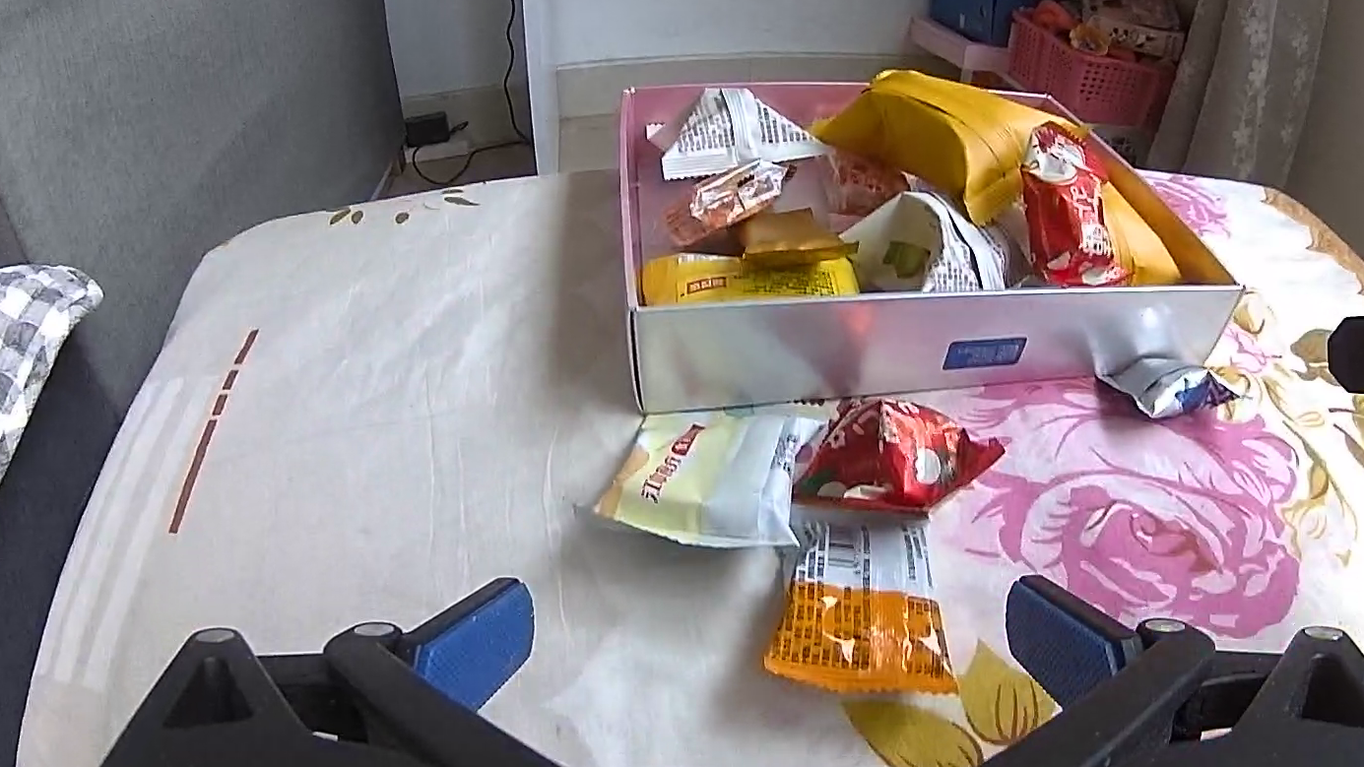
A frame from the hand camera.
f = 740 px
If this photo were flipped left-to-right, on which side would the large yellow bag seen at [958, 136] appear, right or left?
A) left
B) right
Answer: A) left
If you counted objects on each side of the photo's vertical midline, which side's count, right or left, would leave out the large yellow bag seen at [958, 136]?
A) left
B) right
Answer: A) left
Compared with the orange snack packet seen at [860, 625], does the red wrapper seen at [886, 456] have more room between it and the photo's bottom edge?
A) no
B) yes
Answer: B) yes
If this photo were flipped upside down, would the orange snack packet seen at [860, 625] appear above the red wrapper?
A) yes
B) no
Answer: A) yes
